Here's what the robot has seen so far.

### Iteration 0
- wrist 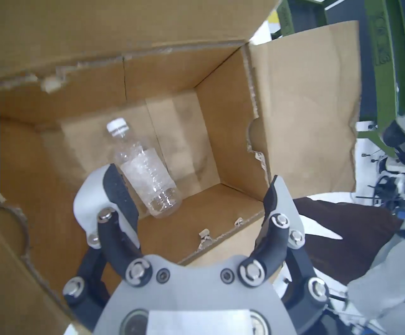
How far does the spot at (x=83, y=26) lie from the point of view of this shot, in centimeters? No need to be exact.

9

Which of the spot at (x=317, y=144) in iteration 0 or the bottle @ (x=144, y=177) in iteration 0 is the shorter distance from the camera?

spot at (x=317, y=144) in iteration 0


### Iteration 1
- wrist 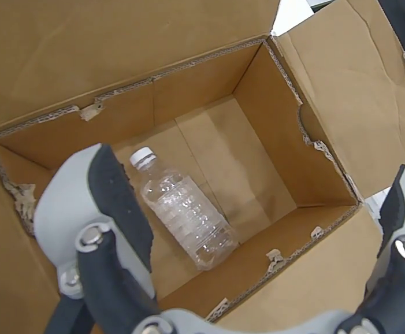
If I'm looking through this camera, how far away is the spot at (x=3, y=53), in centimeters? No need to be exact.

21

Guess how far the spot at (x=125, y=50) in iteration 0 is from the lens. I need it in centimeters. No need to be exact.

13

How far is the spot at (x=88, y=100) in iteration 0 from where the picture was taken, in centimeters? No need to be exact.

20

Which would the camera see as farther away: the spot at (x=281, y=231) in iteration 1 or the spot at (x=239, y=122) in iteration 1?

spot at (x=239, y=122) in iteration 1

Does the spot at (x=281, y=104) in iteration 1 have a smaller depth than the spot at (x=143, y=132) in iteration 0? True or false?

False

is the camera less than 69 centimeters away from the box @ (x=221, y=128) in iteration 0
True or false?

True

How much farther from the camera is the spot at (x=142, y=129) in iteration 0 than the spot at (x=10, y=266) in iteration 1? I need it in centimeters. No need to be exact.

7

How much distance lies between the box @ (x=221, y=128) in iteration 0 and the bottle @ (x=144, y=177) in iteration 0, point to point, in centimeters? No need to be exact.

17

